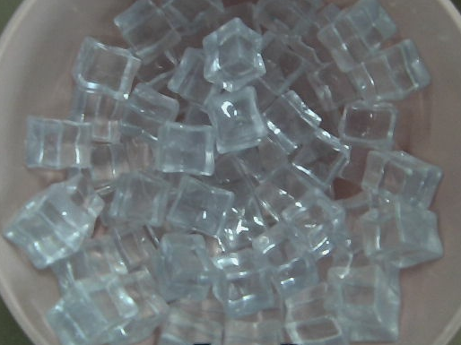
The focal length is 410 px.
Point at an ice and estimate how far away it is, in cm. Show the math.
Pixel: (104, 70)
Edge pixels: (76, 59), (133, 79)
Span in the image = √((133 - 76)² + (79 - 59)²) = 60 px
True span ≈ 2.7 cm
Depth = focal length × true span / span in the image = 410 × 2.7 / 60 = 18.4 cm
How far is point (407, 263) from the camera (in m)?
0.18
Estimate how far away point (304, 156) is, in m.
0.20
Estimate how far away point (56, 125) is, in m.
0.19
